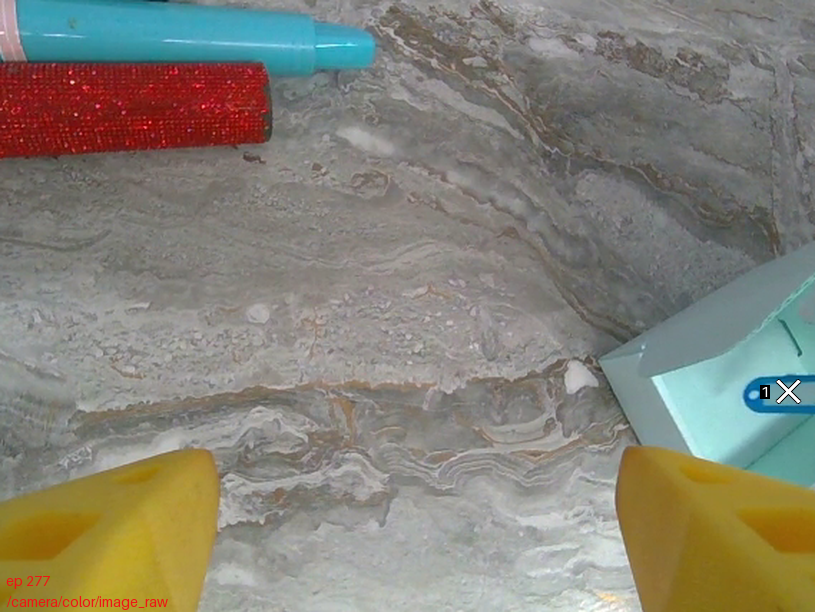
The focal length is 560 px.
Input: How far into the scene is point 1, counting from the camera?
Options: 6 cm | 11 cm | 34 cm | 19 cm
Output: 34 cm
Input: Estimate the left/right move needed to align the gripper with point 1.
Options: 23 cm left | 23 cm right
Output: 23 cm right
